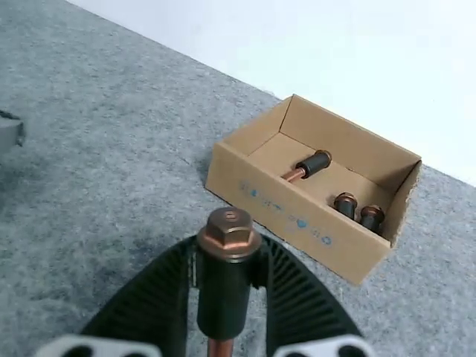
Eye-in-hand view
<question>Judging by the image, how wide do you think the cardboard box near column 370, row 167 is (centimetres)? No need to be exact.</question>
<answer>15 centimetres</answer>
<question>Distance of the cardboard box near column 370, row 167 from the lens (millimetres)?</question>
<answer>364 millimetres</answer>
